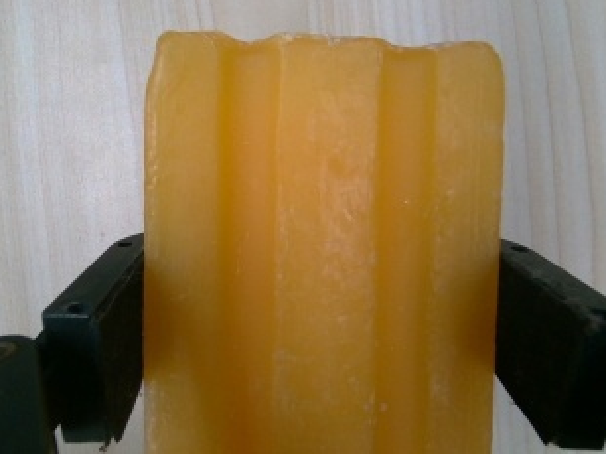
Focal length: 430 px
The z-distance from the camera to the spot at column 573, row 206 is 18.1 centimetres.
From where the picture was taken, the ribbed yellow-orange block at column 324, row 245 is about 7.6 centimetres away.
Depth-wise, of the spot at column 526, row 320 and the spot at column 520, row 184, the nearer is the spot at column 526, row 320.
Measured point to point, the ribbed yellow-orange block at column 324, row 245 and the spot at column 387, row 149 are 2.1 centimetres apart.
